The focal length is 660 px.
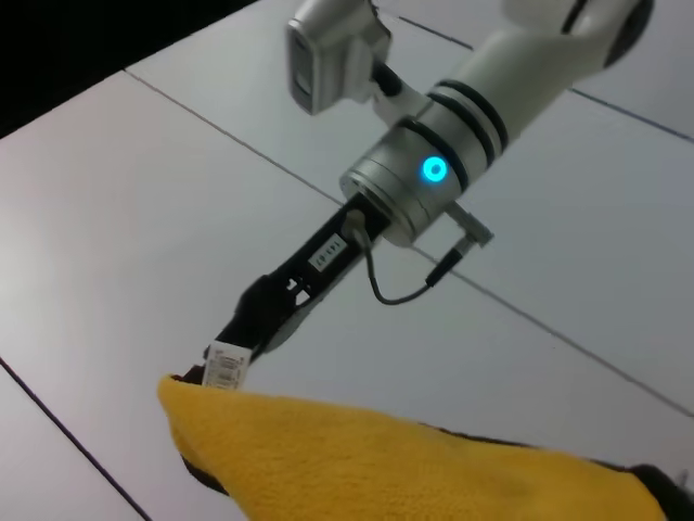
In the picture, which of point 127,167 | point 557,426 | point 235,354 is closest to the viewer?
point 235,354

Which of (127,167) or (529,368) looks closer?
(529,368)

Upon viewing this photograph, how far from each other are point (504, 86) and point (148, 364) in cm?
42.9

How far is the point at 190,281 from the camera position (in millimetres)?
704

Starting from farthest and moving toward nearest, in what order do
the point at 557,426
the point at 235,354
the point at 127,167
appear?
the point at 127,167 > the point at 557,426 > the point at 235,354

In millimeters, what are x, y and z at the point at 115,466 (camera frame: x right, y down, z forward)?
(-198, 179, 587)

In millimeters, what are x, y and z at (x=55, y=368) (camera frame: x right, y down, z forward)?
(-275, 102, 647)

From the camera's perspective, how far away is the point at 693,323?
65.6 centimetres

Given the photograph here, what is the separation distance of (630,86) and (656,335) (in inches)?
15.46

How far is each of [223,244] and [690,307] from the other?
48.8cm

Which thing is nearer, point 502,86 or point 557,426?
point 502,86

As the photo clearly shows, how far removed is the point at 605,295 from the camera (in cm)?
68.0

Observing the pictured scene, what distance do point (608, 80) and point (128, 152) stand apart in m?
0.637

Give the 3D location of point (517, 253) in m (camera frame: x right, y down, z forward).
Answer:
(0.192, -0.011, 0.716)

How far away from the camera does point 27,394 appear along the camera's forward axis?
24.70 inches

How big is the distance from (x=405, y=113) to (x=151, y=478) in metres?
0.384

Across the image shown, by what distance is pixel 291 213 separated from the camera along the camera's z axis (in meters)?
0.760

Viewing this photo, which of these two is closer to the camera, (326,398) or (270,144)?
(326,398)

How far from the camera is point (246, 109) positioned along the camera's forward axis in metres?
0.878

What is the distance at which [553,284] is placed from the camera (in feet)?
2.261

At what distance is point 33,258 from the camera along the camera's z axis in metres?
0.727

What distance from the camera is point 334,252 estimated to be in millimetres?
401

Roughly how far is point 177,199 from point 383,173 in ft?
1.430
